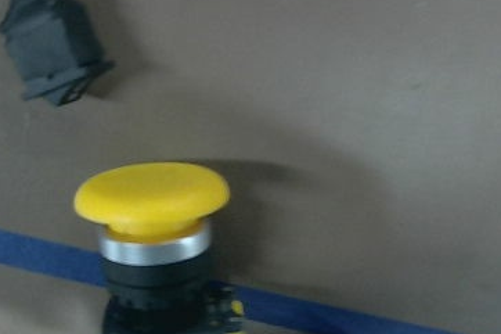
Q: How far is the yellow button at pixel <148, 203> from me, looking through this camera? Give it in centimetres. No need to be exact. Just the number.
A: 15
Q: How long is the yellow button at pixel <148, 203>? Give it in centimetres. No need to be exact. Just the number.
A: 4
